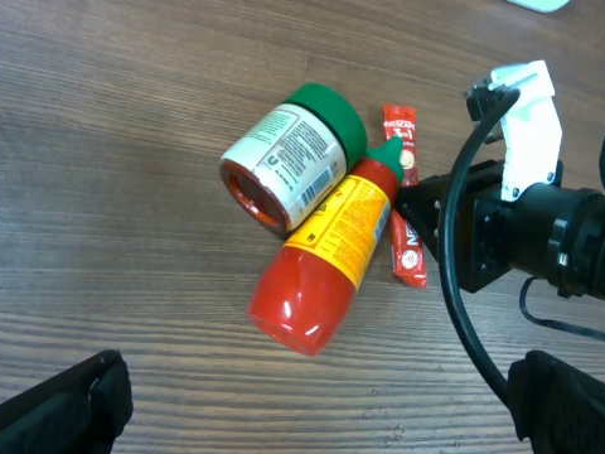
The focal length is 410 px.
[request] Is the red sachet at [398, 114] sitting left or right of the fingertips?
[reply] right
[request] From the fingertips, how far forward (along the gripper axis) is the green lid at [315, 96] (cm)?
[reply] about 20.5 centimetres
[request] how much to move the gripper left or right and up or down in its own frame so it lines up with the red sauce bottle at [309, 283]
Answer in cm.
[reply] left 0.9 centimetres; down 6.5 centimetres
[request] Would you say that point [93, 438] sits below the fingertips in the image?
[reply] yes
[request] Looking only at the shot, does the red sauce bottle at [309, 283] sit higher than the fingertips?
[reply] yes
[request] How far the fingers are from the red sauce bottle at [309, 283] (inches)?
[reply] about 5.9 inches
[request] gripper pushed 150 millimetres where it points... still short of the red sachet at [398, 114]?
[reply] yes
